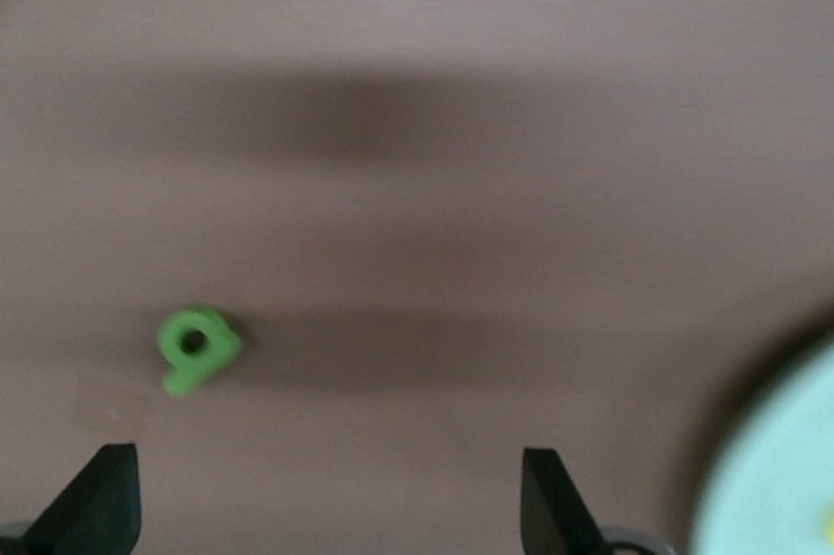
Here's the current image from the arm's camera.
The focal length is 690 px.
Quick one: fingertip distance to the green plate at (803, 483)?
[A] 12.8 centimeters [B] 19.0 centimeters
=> B
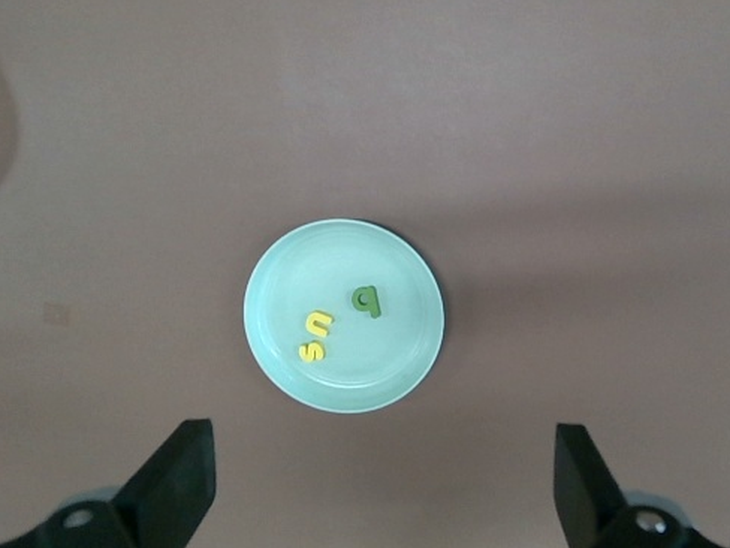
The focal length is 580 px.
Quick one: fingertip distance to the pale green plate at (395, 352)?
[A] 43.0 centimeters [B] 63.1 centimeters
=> A
